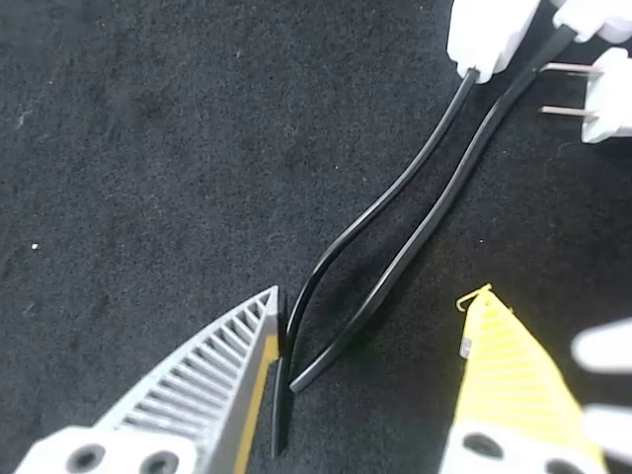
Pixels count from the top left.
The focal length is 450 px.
The 3D distance between the spot at pixel 132,265 and the white two-prong plug at 607,94 comes to 158 millimeters.
From the camera's viewpoint, the farther of the spot at pixel 550,353 and the spot at pixel 275,225 is the spot at pixel 275,225.
Measured from the camera, the white two-prong plug at 607,94 is 124 millimeters away.
The range from the camera to the spot at pixel 40,115 is 177 millimeters.
By my estimate, the spot at pixel 171,398 is 86 millimeters from the camera.
